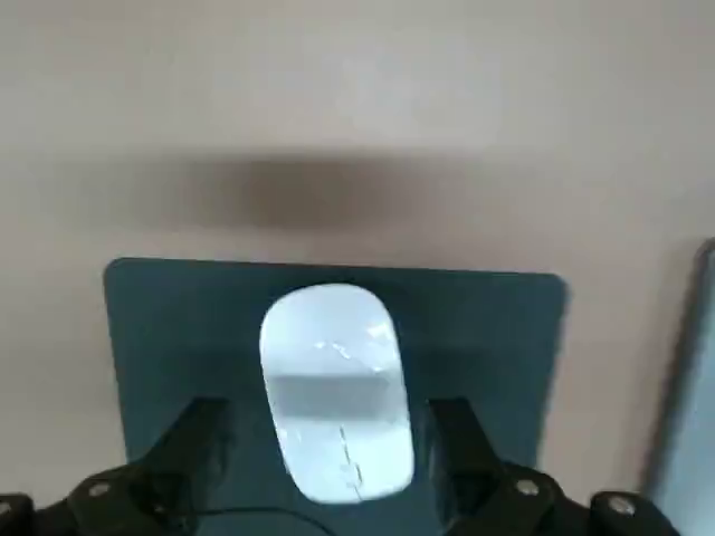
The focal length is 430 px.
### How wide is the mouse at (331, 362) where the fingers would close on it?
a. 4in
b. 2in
b

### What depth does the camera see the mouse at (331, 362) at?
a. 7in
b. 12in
a

